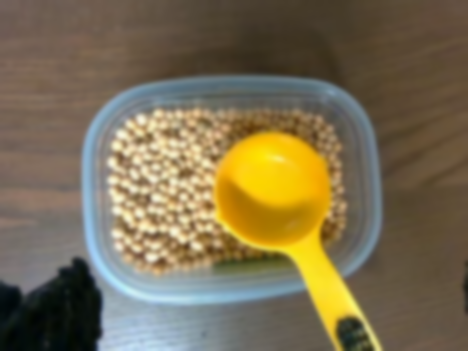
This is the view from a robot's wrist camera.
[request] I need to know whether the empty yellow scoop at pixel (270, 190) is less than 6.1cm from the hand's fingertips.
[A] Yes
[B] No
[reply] [B] No
